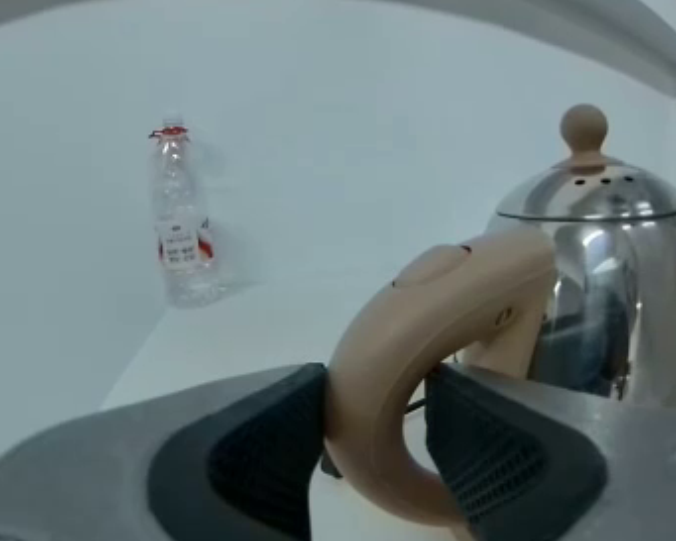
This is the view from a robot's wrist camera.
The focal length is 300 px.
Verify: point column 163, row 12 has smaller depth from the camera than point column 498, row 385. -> No.
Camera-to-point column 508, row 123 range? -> 555 millimetres from the camera.
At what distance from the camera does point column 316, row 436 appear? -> Approximately 109 millimetres.
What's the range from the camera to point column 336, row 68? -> About 463 millimetres from the camera.
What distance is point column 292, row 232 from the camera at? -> I'd say 549 millimetres.
